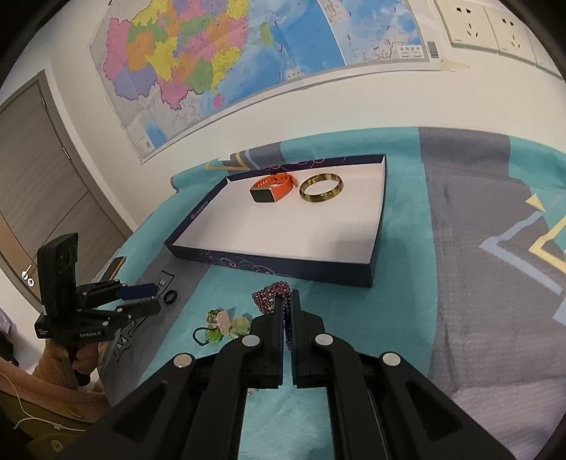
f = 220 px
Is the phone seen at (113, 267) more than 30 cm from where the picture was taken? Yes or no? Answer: Yes
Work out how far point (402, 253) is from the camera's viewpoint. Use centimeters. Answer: 17.6 cm
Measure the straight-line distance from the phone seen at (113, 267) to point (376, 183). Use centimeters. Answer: 56.4 cm
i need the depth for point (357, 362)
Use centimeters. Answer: 6.3 cm
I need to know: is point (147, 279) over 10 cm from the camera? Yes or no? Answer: Yes
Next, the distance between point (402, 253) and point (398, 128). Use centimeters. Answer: 22.8 cm
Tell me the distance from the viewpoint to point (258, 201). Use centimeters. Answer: 32.9 cm
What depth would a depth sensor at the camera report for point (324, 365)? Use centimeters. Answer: 6.8 cm
